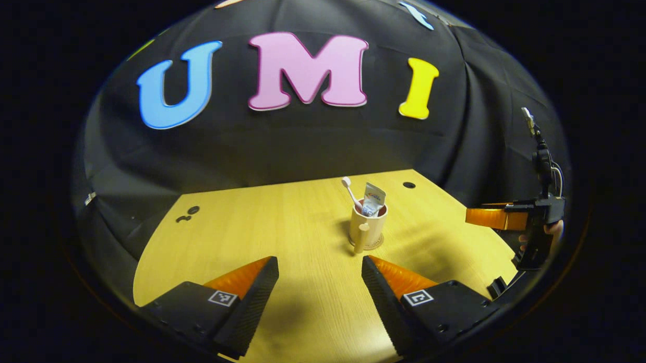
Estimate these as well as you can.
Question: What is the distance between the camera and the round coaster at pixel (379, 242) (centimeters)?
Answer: Estimated at 34.4 cm.

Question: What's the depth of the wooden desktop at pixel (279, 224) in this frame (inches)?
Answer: I'd estimate 16.1 in.

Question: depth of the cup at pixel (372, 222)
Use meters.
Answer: Estimated at 0.305 m.

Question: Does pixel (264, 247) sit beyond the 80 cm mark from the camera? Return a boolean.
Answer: False

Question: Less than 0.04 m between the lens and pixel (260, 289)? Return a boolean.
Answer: False

